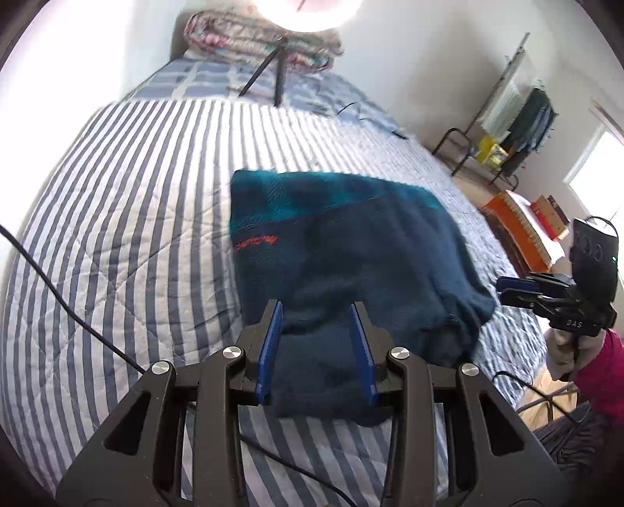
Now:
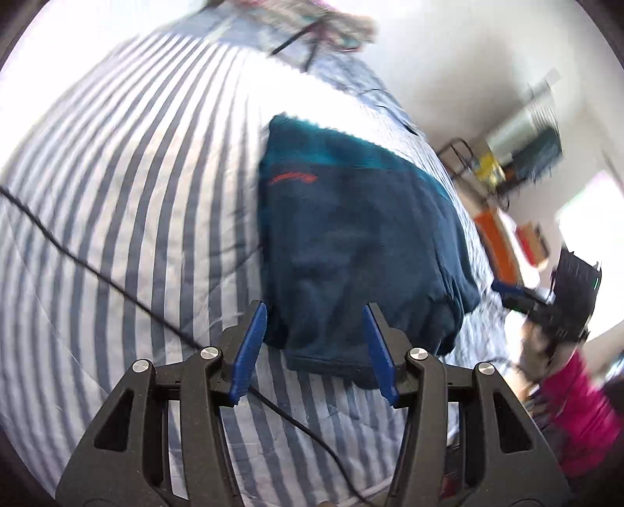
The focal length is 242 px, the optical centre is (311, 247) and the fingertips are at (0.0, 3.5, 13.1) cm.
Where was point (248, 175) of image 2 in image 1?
[223, 237]
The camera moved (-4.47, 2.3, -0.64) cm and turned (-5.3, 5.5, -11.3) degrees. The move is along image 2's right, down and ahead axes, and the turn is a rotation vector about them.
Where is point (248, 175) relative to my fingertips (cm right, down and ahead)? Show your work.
Same point in image 1: (223, 237)
Lens distortion: small
Without the rotation = (223, 237) rotated by (5.3, -5.5, 11.3) degrees = (201, 193)
Parallax in x = 201 - 248 = -47 px
Pixels from centre = 201 - 311 = -110 px
Depth = (focal length · move right - pixels from centre · move ahead) / parallax = (242 · (-4.47) - (-110) · (-0.64)) / (-47) = (-1081.74 - 70.4) / (-47) = -1152.14 / (-47) = 24.5 cm
Right of the camera ≈ -6.8 cm
Down from the camera ≈ -7.8 cm
Offset = (right, down, depth) - fingertips = (-6.8, -7.8, 24.5) - (0.0, 3.5, 13.1) = (-6.8, -11.3, 11.4) cm
Would the fingertips close on that exact spot? no
